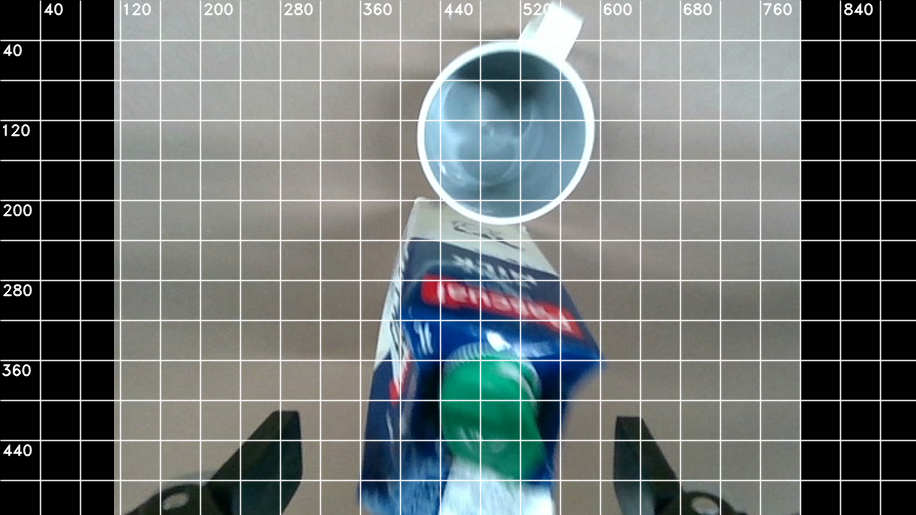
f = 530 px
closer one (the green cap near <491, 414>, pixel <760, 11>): the green cap near <491, 414>
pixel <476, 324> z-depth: 16.0 centimetres
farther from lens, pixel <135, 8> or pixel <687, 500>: pixel <135, 8>
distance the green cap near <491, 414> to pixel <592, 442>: 27.9 centimetres
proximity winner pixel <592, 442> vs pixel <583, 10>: pixel <583, 10>
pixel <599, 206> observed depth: 34.9 centimetres
